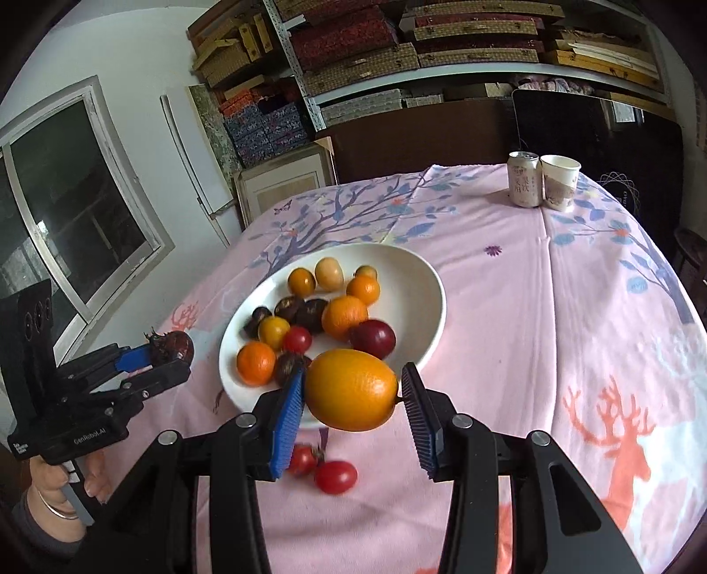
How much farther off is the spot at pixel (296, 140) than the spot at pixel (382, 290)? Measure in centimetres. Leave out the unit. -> 96.2
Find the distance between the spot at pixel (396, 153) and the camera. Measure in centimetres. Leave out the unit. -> 110.2
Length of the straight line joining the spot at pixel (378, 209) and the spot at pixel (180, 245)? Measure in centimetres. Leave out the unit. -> 119.9
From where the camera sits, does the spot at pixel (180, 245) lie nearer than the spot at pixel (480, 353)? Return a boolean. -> False
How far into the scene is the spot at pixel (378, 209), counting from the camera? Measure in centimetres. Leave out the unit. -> 52.2
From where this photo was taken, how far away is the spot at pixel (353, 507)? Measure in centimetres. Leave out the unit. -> 16.0
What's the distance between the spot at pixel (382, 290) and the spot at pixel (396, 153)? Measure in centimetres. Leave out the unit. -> 103.3
